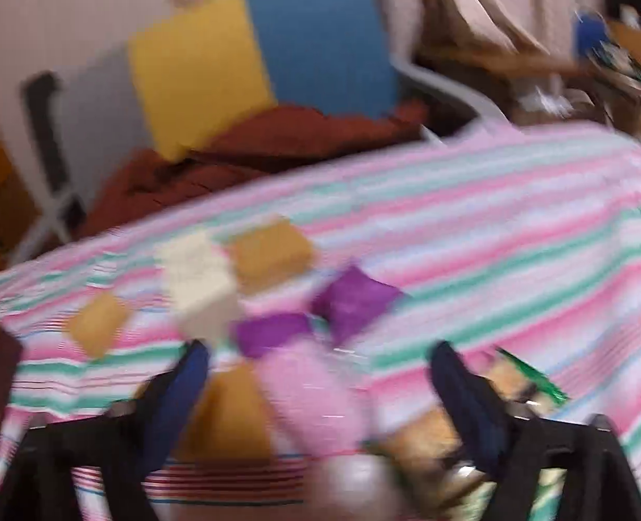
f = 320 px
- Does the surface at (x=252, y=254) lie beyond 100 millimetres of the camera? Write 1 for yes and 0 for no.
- 1
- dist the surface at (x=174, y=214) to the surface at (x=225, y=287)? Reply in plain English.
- That's roughly 259 millimetres.
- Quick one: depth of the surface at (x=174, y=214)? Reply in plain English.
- I'd estimate 422 millimetres.
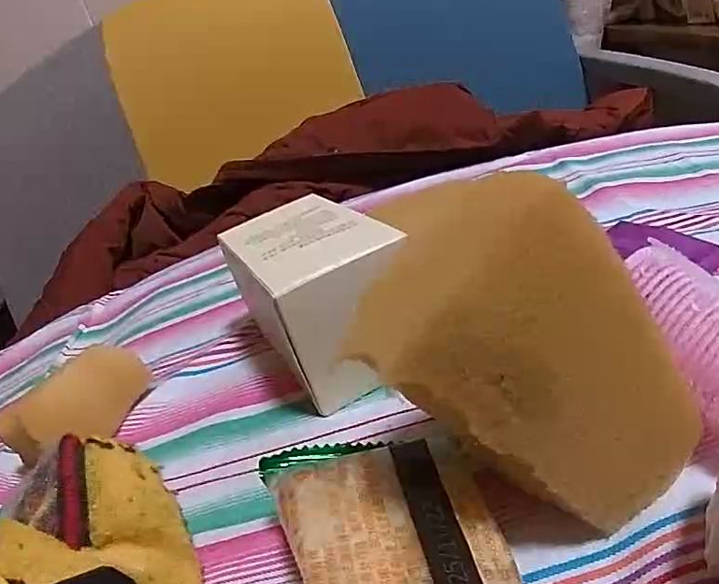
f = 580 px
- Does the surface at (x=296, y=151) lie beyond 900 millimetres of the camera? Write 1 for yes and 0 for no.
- 0
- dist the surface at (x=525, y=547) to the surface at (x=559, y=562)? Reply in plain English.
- That's roughly 10 millimetres.
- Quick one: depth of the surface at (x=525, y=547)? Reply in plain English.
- I'd estimate 127 millimetres.
